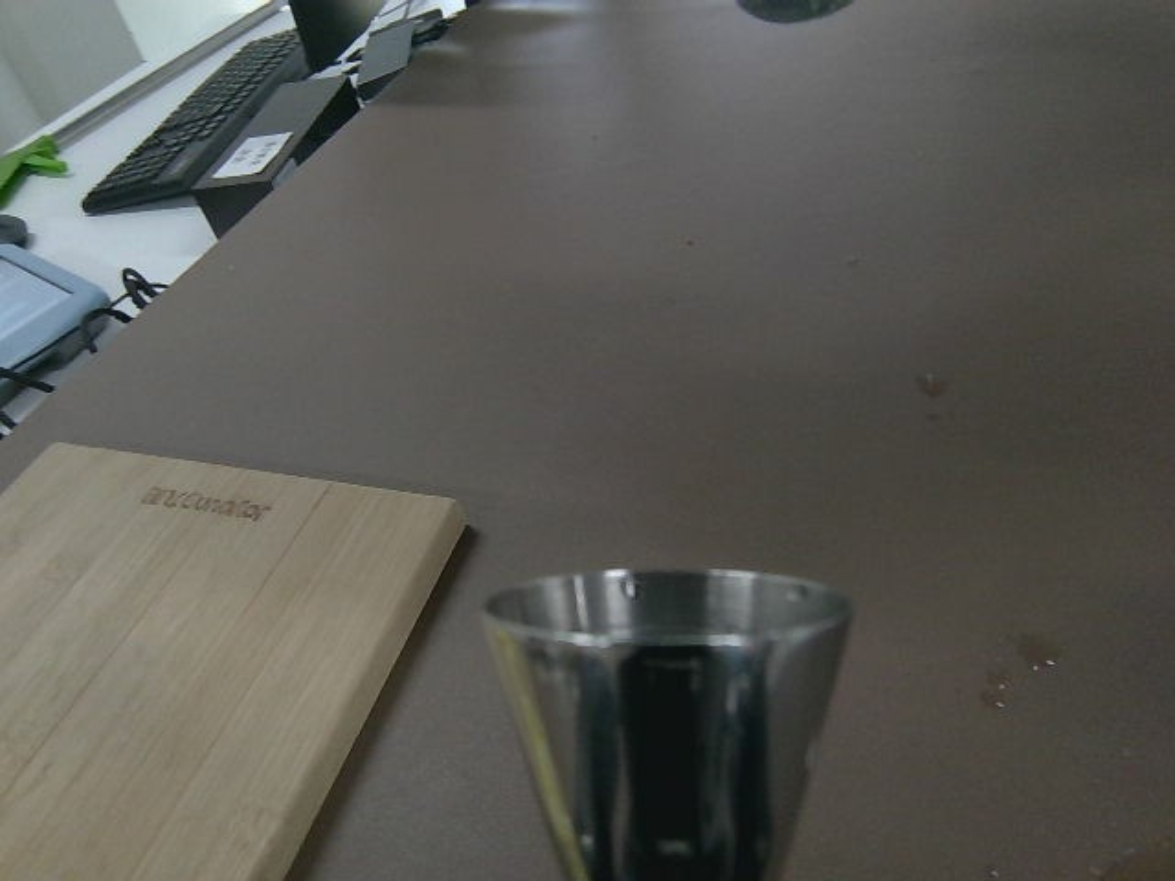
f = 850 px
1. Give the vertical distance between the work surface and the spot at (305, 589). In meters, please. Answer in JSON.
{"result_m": 0.017}
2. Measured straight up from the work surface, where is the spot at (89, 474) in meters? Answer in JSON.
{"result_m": 0.017}
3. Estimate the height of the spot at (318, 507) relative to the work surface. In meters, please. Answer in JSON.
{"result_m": 0.017}
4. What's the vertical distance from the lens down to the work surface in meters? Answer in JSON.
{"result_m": 0.276}
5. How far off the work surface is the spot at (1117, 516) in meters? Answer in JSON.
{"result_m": 0.000}
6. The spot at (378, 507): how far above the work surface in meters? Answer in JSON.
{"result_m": 0.017}
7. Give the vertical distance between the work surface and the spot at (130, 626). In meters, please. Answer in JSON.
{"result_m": 0.018}
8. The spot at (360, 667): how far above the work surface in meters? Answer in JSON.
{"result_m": 0.016}
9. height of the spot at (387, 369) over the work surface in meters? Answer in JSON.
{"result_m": 0.000}
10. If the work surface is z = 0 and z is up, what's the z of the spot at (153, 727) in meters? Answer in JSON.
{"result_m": 0.017}
